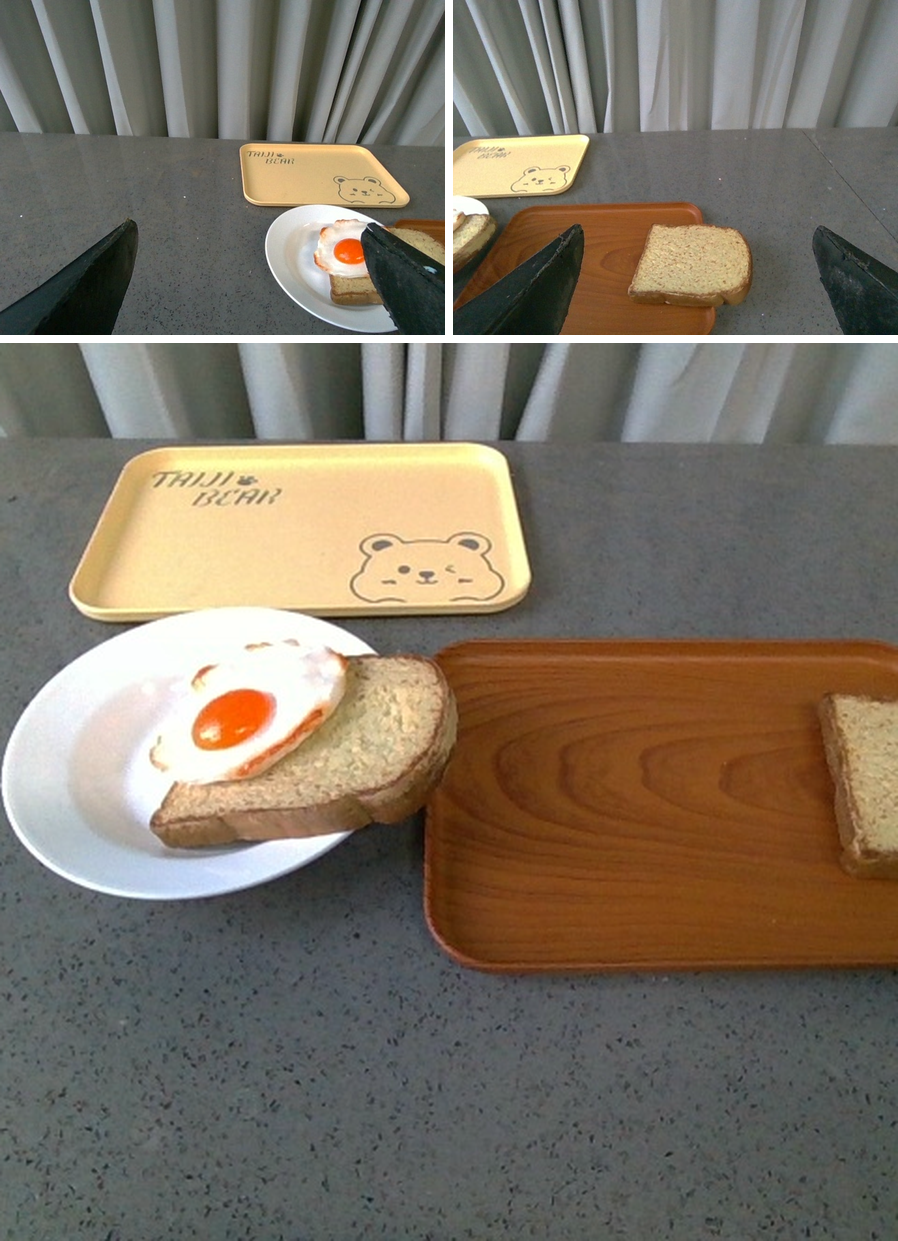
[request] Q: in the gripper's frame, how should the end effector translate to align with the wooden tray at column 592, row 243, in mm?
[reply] Left: 132 millimetres and down: 229 millimetres.
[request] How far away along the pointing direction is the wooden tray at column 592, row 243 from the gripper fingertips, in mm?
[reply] 224 millimetres.
